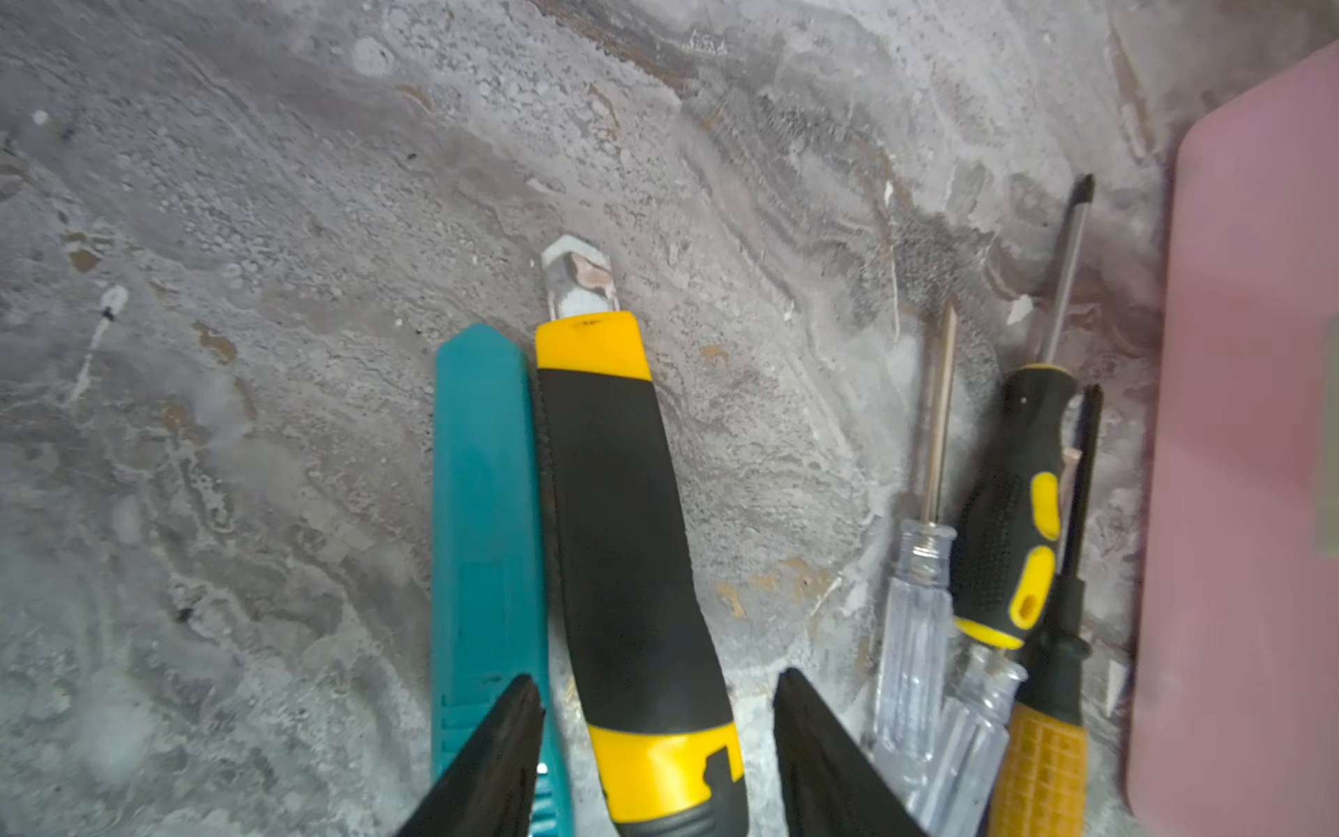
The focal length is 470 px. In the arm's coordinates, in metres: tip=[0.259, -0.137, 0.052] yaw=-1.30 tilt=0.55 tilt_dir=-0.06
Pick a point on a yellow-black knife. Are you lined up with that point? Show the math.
Yellow-black knife: at (630, 552)
Where the gripper would land: (629, 645)
Offset right in the picture ≈ 0.001 m
Offset up in the picture ≈ 0.022 m
Picture right, in the arm's axes = (cos(yaw), sin(yaw)) = (cos(-1.30), sin(-1.30)) = (0.267, -0.964)
Picture up, in the arm's axes = (-sin(yaw), cos(yaw)) = (0.964, 0.267)
Move = offset right × picture right + offset up × picture up = 0.001 × (0.267, -0.964) + 0.022 × (0.964, 0.267) = (0.021, 0.005) m
Target = tip + move = (0.259, -0.137) + (0.021, 0.005) = (0.280, -0.132) m
Length of the move = √(0.021² + 0.005²) = 0.022 m
Lined up (within 0.02 m)? 0.022 ≥ 0.02, so no
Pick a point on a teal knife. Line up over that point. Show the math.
Teal knife: at (482, 508)
Where the gripper would land: (629, 645)
Offset right in the picture ≈ -0.037 m
Offset up in the picture ≈ 0.033 m
Picture right, in the arm's axes = (cos(yaw), sin(yaw)) = (cos(-1.30), sin(-1.30)) = (0.267, -0.964)
Picture up, in the arm's axes = (-sin(yaw), cos(yaw)) = (0.964, 0.267)
Move = offset right × picture right + offset up × picture up = -0.037 × (0.267, -0.964) + 0.033 × (0.964, 0.267) = (0.022, 0.044) m
Target = tip + move = (0.259, -0.137) + (0.022, 0.044) = (0.281, -0.093) m
Length of the move = √(0.022² + 0.044²) = 0.049 m
Lined up before the move (within 0.02 m)? 0.049 ≥ 0.02, so no
